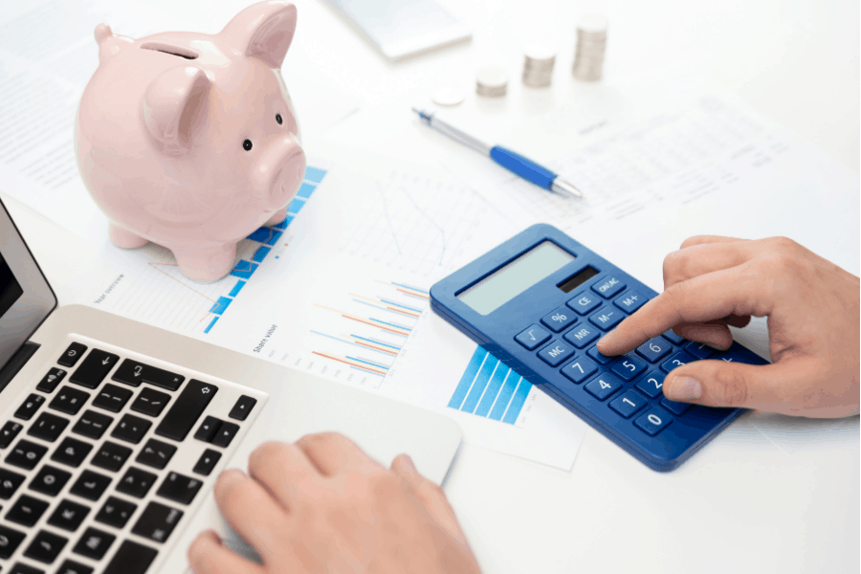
1. Please tell me the depth of the pen's blue grip as seen from the camera. In m, please. A rough figure will do.
It's 0.58 metres away.
2. What's the minimum gripper opening that fits around the pen's blue grip (m)? A rough figure will do.
It's about 0.01 metres across.
3. What distance is the laptop key at (146, 375) from the camera at (m)? A rough figure will do.
Looks like 0.44 metres.
4. open gripper how much for the ballpoint pen (m)? A rough figure will do.
0.01 metres, roughly.
